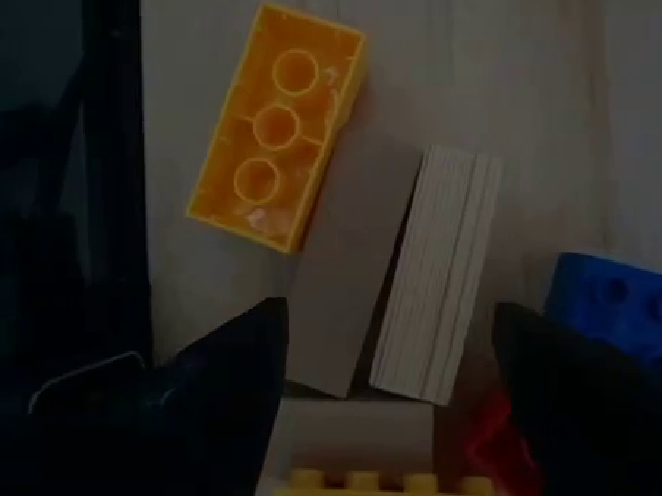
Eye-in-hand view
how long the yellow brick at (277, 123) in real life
63 millimeters

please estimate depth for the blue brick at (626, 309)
122 millimeters

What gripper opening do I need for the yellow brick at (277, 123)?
33 millimeters

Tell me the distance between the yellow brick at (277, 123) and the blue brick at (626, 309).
105 millimeters

